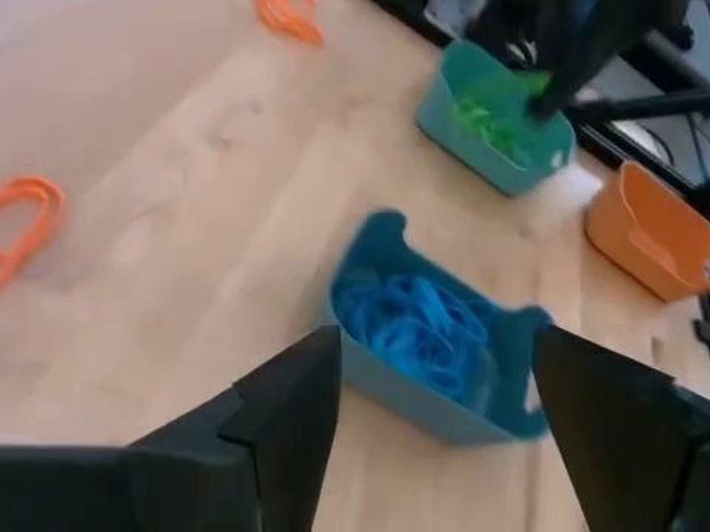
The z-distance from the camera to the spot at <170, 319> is 0.274 m.
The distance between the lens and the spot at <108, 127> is 0.321 m.
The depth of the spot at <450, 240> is 0.403 m.
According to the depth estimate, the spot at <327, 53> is 0.464 m from the camera.
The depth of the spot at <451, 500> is 0.284 m.
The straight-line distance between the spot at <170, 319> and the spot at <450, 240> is 0.230 m.
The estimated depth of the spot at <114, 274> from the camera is 0.274 m.
